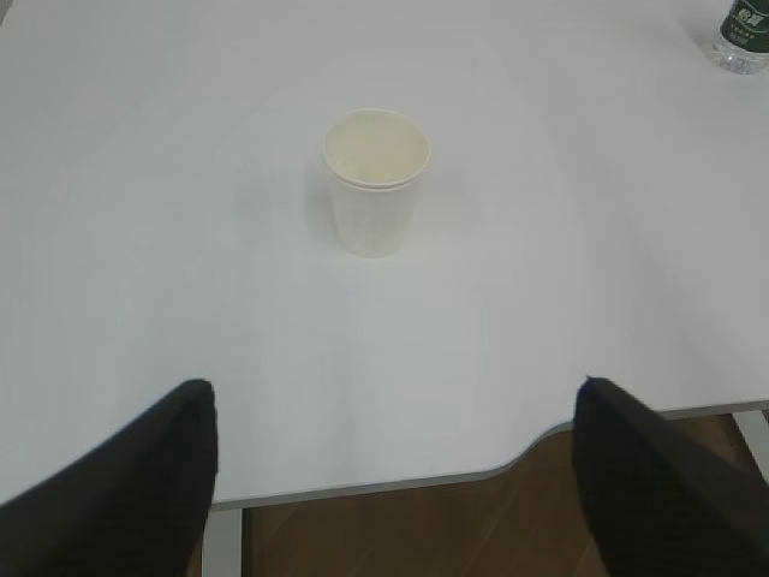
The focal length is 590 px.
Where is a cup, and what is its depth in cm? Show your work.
Position in the image: (375, 149)
Opposite edges: (347, 249), (387, 111)
Span in pixels = sqrt((387 - 347)^2 + (249 - 111)^2) = 144 px
Actual span ≈ 10.3 cm
Depth = focal length * actual span / span in pixels = 590 * 10.3 / 144 = 42.2 cm
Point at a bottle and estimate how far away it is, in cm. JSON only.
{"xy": [740, 42], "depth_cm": 58.9}
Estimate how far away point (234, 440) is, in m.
0.354
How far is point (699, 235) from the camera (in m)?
0.469
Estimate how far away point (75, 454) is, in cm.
34.5
